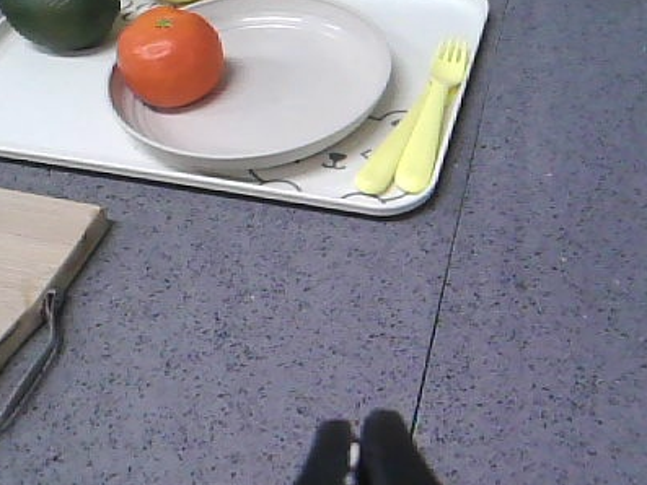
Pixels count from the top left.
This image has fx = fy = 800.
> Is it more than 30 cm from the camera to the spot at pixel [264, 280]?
Yes
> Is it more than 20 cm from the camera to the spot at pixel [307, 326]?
Yes
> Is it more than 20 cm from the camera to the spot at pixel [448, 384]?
Yes
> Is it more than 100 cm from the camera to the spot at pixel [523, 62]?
No
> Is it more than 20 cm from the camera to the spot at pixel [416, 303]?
Yes
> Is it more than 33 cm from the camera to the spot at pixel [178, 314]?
Yes
